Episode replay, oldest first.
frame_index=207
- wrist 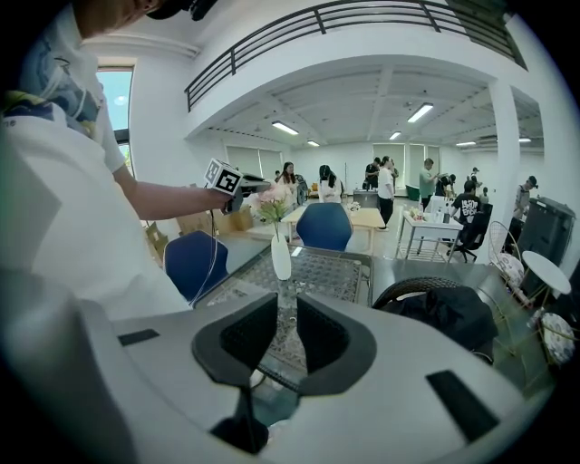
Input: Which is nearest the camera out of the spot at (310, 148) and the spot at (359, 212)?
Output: the spot at (359, 212)
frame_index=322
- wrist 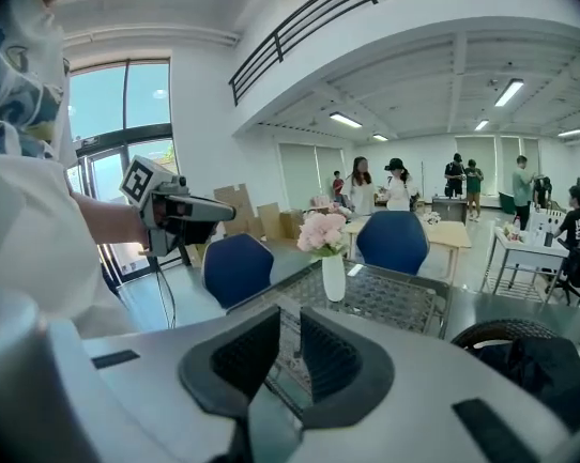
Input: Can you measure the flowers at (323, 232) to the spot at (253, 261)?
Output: approximately 2.3 feet
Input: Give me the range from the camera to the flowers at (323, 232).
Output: approximately 1.4 feet
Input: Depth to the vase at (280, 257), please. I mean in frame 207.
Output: approximately 1.8 feet
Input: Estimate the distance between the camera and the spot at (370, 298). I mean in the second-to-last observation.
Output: approximately 1.4 feet
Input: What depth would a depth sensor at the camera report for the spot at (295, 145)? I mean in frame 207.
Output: approximately 19.0 feet
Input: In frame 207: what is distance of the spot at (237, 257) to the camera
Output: approximately 7.7 feet
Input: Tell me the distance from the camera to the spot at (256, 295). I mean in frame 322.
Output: approximately 2.1 feet
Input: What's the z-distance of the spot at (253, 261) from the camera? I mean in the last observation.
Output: approximately 3.3 feet
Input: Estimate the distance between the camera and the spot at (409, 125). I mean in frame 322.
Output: approximately 12.6 feet
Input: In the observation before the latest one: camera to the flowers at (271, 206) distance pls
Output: approximately 1.6 feet
